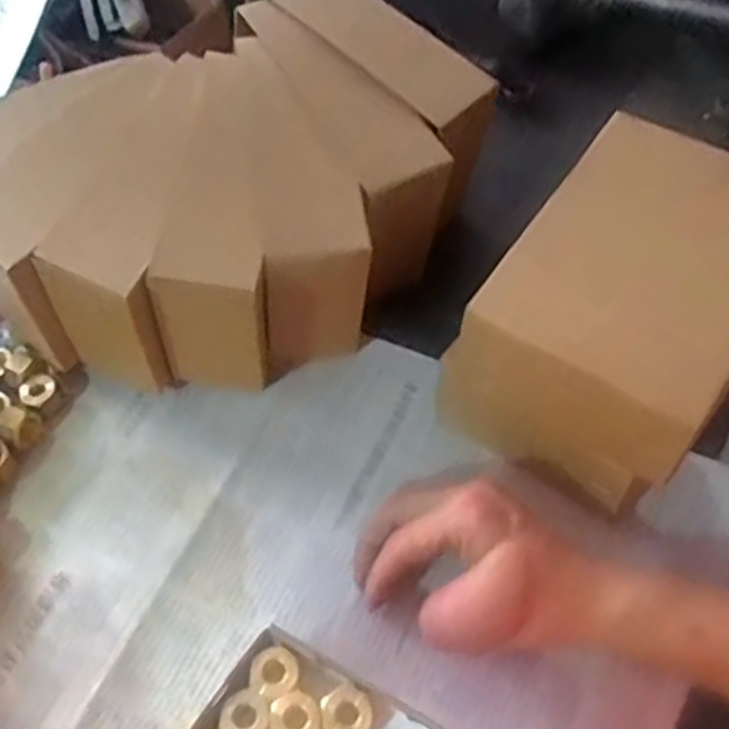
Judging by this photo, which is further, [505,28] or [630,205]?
[505,28]

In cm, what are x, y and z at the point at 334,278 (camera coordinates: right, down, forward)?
(-1.6, -4.5, 44.8)

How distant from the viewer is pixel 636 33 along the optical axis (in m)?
0.625

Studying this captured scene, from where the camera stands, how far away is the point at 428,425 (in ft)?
1.617

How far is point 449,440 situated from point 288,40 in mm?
244

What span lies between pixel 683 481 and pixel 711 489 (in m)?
0.016

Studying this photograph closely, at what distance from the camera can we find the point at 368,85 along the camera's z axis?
474 mm

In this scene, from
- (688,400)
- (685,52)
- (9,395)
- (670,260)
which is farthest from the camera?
(685,52)

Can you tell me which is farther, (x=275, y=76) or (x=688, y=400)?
(x=275, y=76)

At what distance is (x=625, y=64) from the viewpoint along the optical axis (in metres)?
0.640

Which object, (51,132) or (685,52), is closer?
(51,132)

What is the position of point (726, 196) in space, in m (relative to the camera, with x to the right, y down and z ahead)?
(0.185, -0.085, 0.442)

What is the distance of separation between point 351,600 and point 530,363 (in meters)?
0.157

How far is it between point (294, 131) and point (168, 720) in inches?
12.34

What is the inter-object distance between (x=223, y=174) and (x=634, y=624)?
305mm

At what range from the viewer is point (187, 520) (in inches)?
18.59

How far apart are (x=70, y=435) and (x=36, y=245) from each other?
134 mm

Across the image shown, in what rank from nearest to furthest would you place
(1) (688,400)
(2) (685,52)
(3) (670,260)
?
(1) (688,400) < (3) (670,260) < (2) (685,52)

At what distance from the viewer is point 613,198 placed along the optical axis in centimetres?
44.5

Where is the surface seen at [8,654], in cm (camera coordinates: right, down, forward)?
(-18.7, 15.2, 43.1)

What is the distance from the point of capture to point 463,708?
414 millimetres

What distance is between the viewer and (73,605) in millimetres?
446

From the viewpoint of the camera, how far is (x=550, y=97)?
25.26 inches
